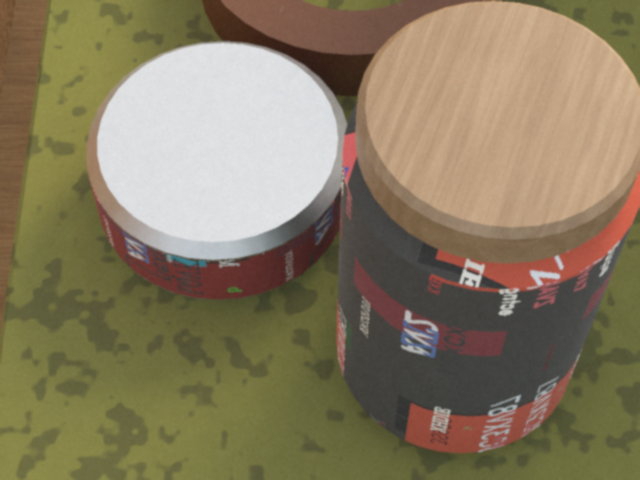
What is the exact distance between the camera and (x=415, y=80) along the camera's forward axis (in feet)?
1.042

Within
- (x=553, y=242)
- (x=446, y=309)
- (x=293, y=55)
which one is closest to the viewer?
(x=553, y=242)

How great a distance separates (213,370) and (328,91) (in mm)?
99

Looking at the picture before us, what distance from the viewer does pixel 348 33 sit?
461 mm

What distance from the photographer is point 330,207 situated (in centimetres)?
41.9

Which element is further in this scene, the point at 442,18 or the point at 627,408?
the point at 627,408

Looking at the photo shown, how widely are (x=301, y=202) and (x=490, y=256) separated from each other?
0.118 meters

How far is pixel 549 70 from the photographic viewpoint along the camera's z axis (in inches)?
12.57

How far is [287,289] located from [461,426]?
0.083 metres

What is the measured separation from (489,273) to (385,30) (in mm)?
172

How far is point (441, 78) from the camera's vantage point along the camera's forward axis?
318mm

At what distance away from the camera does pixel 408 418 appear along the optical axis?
15.34 inches

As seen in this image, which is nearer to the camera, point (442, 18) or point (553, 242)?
point (553, 242)

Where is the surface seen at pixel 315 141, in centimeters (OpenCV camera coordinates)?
(-0.1, -3.1, 42.5)

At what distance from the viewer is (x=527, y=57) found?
321mm

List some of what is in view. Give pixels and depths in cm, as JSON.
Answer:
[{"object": "jar", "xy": [481, 219], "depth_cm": 29.8}]

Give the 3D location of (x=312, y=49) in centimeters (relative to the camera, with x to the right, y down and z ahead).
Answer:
(-0.3, -6.6, 45.7)

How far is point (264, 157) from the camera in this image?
0.422m
